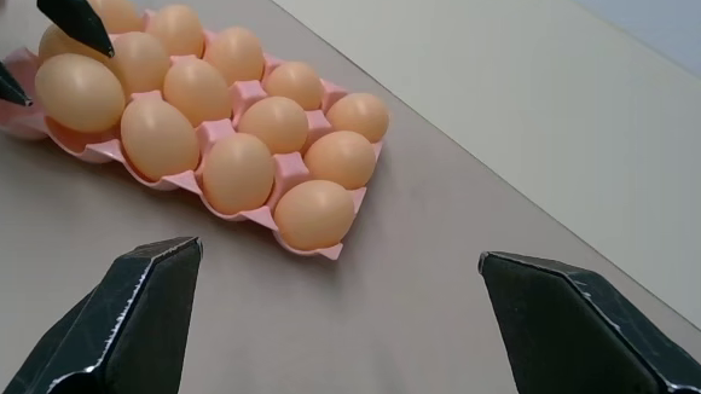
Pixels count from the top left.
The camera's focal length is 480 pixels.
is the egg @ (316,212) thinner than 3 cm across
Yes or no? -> no
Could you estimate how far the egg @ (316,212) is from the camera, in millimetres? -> approx. 256 mm
